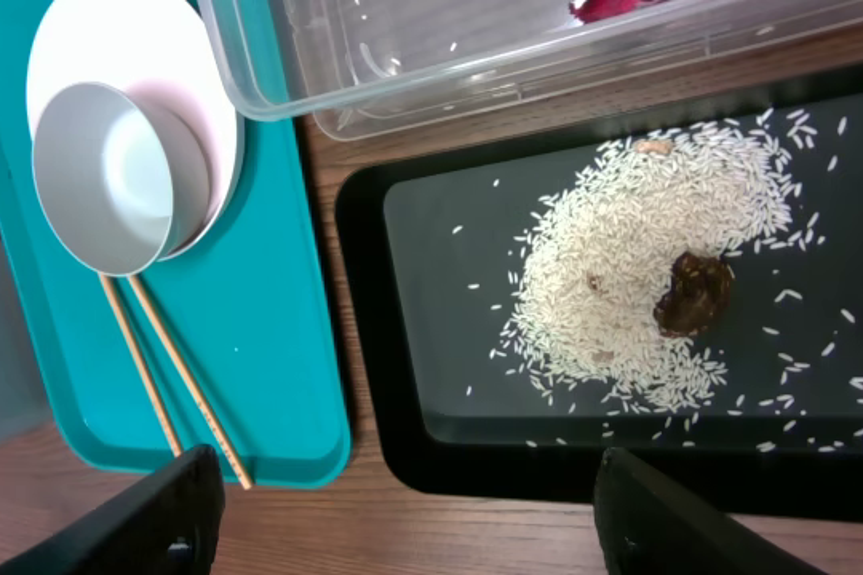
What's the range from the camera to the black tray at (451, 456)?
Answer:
32.4 cm.
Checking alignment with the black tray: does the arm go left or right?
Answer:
Right, that's it.
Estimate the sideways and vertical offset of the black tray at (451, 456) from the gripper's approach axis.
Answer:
It's 2.7 cm to the right and 16.1 cm down.
